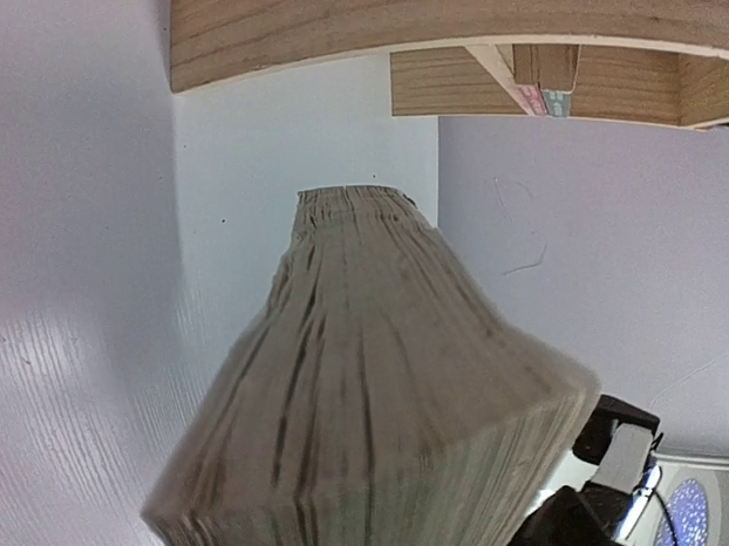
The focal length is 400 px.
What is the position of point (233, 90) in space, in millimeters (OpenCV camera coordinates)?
(-107, -150, 294)

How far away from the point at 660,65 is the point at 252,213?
0.53 m

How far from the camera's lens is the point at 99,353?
217 millimetres

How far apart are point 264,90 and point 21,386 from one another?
30.2cm

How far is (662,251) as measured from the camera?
2.186ft

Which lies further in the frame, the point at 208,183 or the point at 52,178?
the point at 208,183

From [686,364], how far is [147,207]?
103.0cm

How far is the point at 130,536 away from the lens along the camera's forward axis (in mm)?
234

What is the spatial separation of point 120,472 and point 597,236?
850mm

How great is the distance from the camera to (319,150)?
0.41 meters

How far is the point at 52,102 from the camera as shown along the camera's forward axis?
0.543ft

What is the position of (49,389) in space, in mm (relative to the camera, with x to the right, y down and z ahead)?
(-192, 73, 184)

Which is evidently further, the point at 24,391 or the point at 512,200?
the point at 512,200

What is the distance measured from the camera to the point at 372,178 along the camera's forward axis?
530mm

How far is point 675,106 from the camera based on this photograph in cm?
37.8

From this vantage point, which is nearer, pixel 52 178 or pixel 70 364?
pixel 52 178

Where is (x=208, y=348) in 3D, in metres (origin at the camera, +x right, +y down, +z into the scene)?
(-0.128, 0.062, 0.307)

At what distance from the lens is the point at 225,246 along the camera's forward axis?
314mm

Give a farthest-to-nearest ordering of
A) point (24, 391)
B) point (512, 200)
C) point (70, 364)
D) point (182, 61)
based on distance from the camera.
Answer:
point (512, 200) → point (182, 61) → point (70, 364) → point (24, 391)

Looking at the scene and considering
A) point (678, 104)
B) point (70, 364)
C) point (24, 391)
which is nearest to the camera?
point (24, 391)

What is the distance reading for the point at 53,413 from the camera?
0.19 metres

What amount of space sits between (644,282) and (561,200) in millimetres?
254

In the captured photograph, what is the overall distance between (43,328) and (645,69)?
0.66m
